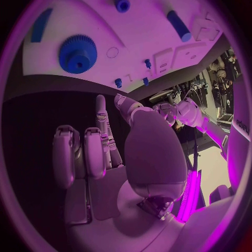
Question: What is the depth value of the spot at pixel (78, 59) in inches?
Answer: 2.8

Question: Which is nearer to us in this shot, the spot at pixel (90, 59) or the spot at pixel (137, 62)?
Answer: spot at pixel (90, 59)

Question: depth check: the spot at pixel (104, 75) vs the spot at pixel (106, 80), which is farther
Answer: spot at pixel (106, 80)

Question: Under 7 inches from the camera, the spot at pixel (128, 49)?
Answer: Yes

